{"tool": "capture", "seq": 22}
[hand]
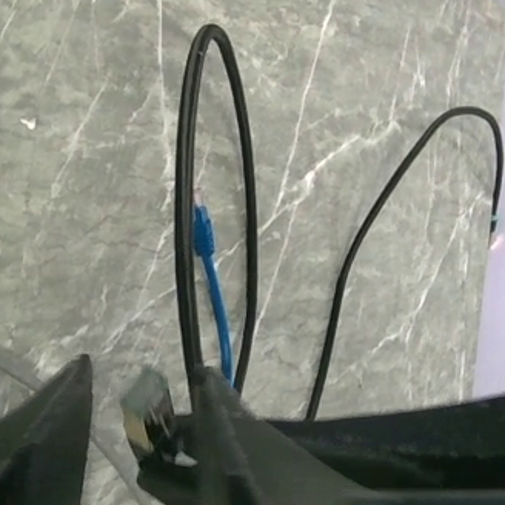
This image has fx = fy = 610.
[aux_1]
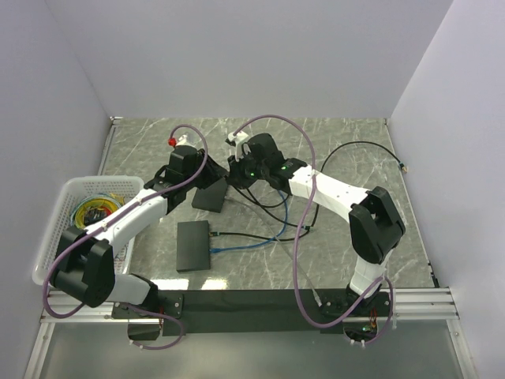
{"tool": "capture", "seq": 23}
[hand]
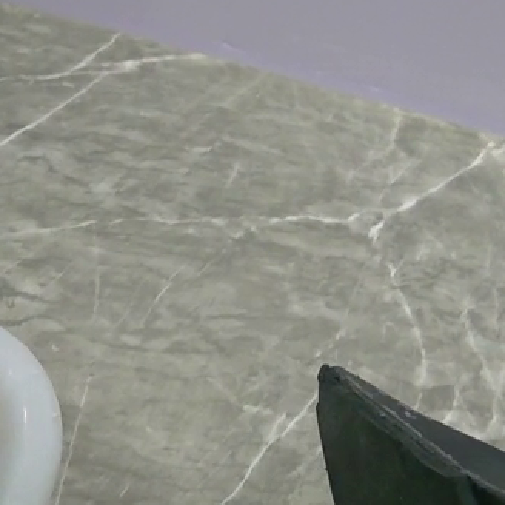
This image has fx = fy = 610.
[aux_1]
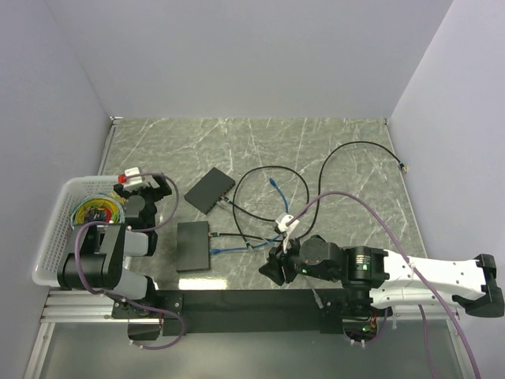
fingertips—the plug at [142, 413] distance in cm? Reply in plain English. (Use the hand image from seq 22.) The separation between the fingertips and the plug at [142, 413] measures 1.0 cm.
